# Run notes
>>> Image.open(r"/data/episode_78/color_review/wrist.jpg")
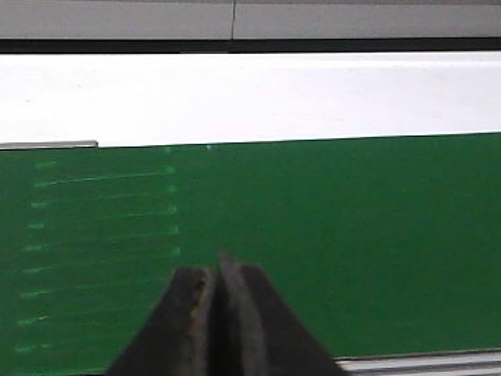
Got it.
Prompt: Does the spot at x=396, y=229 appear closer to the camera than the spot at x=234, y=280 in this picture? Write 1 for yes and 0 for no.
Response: 0

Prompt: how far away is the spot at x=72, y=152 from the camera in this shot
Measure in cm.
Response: 40.1 centimetres.

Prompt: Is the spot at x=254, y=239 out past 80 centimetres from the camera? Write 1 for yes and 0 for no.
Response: 0

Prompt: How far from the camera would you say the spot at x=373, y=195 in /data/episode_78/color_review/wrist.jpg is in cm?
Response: 39.8 centimetres.

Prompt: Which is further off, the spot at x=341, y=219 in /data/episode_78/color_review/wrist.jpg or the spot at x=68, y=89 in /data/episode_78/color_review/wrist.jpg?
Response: The spot at x=68, y=89 in /data/episode_78/color_review/wrist.jpg.

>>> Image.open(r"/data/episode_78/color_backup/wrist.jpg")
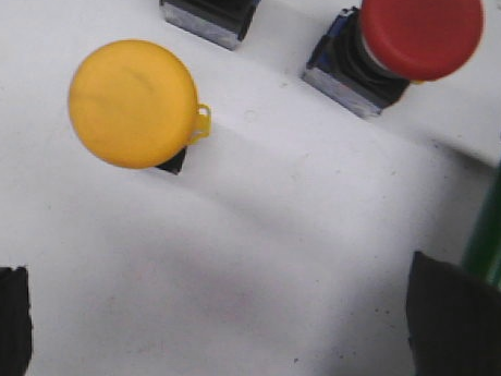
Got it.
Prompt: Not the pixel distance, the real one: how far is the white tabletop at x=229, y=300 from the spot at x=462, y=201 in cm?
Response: 11.2 centimetres.

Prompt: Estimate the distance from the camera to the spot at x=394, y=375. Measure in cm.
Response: 23.8 centimetres.

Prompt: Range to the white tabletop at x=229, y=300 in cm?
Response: 23.1 centimetres.

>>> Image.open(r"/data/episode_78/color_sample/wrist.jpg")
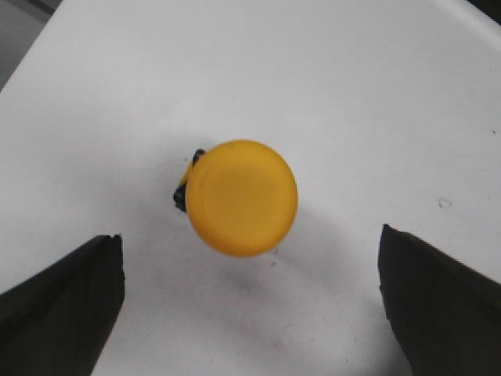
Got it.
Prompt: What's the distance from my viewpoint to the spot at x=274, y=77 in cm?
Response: 21.2 centimetres.

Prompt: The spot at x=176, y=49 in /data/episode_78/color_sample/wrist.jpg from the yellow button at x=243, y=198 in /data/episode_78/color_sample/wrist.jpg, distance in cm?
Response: 11.1 centimetres.

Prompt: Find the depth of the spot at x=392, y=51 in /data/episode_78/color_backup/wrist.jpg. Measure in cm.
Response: 16.6 centimetres.

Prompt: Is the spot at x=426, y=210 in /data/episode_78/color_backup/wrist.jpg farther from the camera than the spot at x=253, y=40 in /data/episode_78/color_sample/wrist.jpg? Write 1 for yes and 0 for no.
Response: 1

